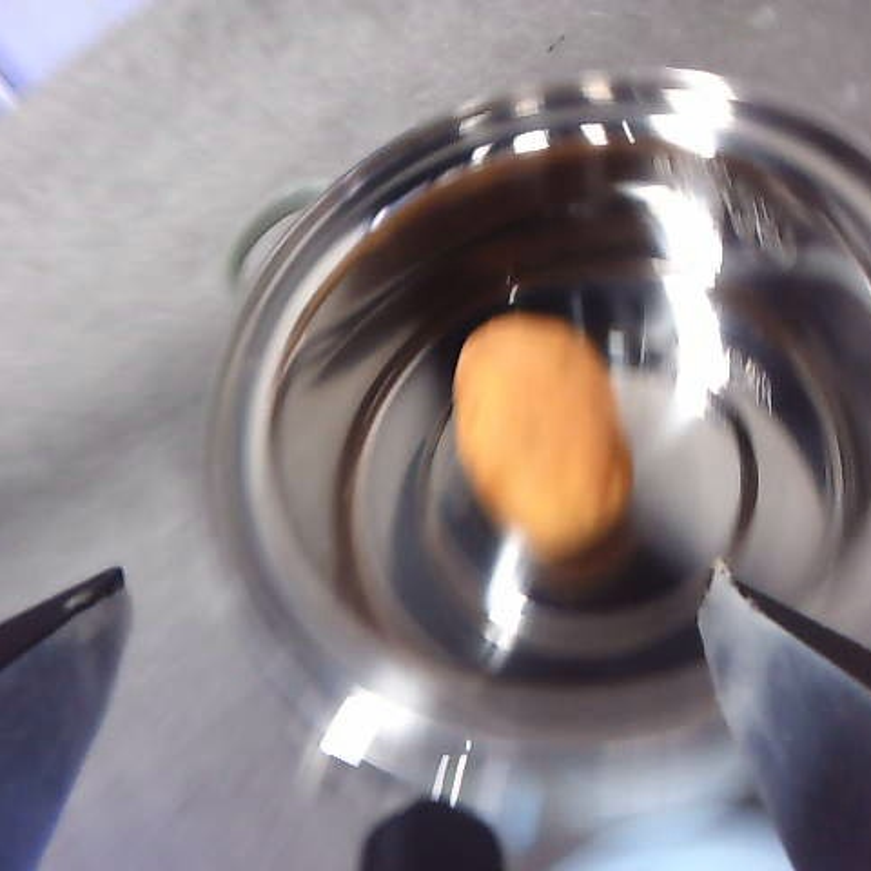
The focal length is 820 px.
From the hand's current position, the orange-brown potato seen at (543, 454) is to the right.
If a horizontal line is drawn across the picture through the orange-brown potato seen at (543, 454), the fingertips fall below it.
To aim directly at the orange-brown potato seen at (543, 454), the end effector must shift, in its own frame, down.
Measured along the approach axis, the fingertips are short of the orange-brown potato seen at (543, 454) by 13.6 cm.
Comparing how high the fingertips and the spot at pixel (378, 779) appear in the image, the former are higher.
